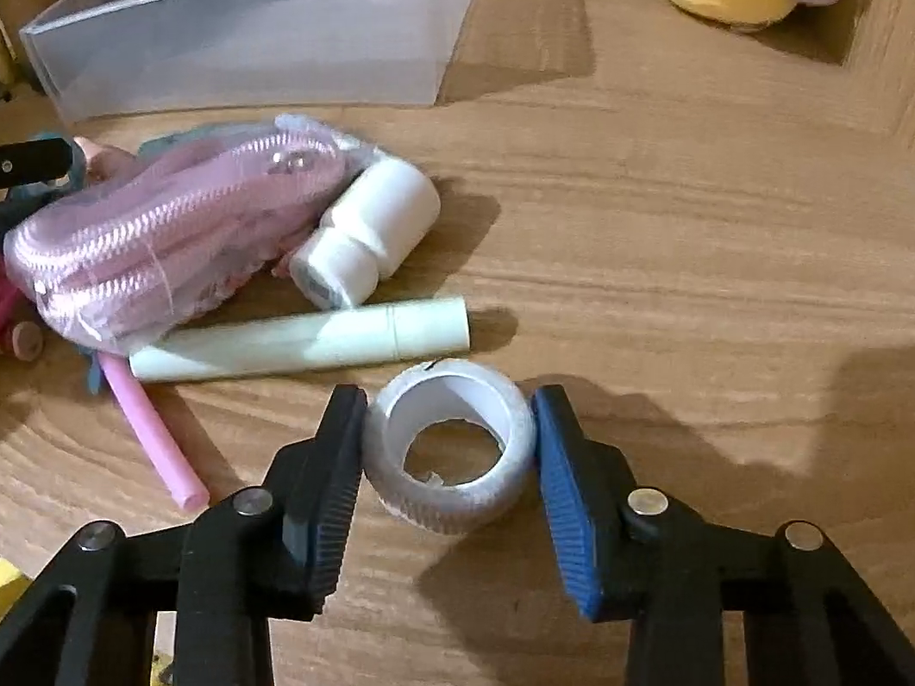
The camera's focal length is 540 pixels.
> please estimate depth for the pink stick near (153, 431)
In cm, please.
13.2 cm
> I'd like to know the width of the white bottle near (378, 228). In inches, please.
1.1 in
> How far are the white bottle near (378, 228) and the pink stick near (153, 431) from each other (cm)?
9.1 cm
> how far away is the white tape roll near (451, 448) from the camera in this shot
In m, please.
0.137 m
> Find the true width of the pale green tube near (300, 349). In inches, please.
0.7 in
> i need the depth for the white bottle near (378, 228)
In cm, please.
16.0 cm
